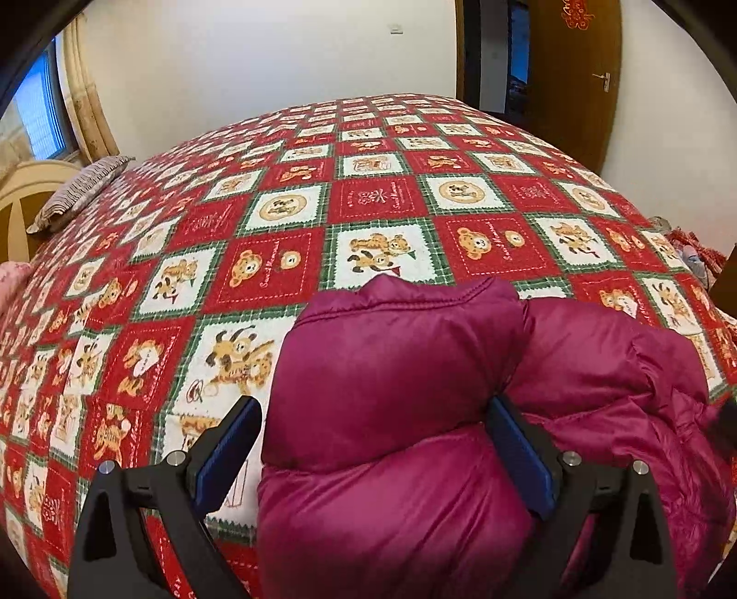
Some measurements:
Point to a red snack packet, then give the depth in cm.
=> Not found
i need the depth for the surface at [500, 266]
Answer in cm. A rough figure will do. Leave out the unit.
=> 19
Do you see a bed anywhere? (yes/no)
=> Yes
Find the distance between the surface at [311, 279] and the camera. Answer in cm. A rough figure will do. Leave out the unit.
=> 20
